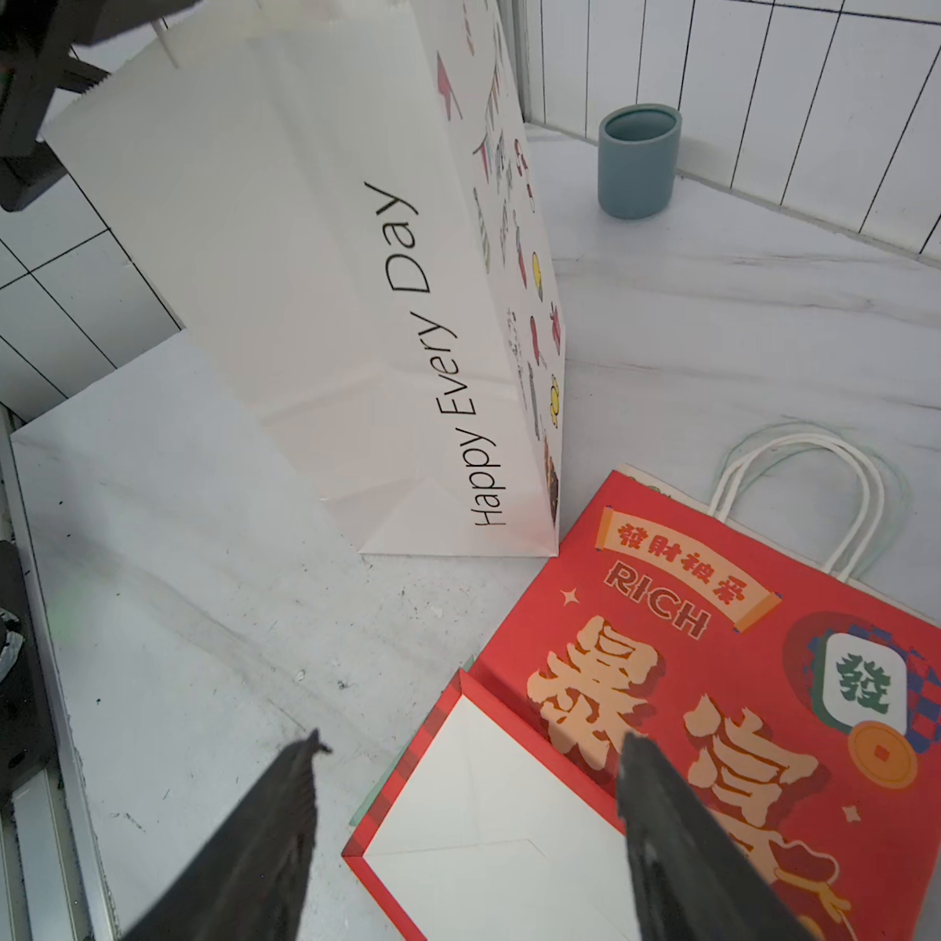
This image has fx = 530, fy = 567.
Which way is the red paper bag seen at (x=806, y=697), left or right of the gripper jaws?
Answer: Easy: right.
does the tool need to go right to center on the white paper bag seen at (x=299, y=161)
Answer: No.
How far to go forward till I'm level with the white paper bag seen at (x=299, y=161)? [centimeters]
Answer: Approx. 12.3 cm.
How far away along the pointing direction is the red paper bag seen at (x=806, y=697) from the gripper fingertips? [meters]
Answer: Around 0.128 m forward.
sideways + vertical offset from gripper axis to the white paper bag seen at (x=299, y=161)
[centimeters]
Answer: Move 5.3 cm left and 9.5 cm up.
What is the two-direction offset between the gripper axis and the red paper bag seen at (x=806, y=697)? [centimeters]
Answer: It's 17.1 cm right and 12.6 cm down in the gripper's frame.
